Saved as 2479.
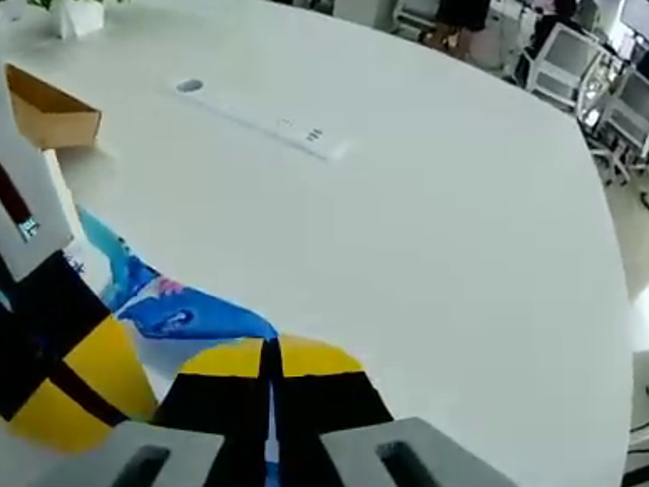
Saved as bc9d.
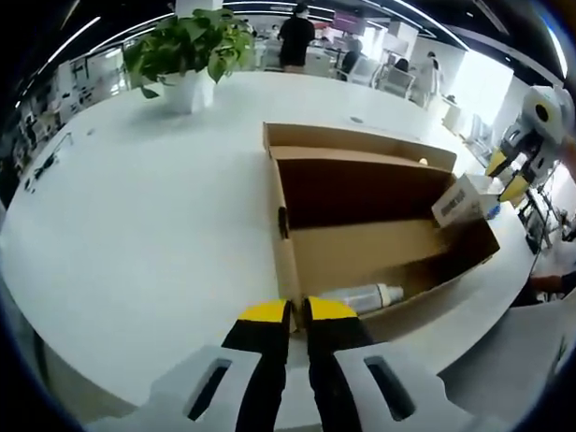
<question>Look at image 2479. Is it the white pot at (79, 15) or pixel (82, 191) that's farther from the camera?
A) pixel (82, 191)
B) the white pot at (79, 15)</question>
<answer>B</answer>
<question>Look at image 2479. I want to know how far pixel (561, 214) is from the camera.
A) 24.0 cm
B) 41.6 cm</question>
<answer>B</answer>
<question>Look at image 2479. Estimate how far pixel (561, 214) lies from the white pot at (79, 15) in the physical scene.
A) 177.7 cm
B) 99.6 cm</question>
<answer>B</answer>
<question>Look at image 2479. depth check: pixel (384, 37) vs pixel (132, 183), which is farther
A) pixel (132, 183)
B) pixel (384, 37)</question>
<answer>B</answer>
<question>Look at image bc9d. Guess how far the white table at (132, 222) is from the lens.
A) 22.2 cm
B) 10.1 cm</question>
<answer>A</answer>
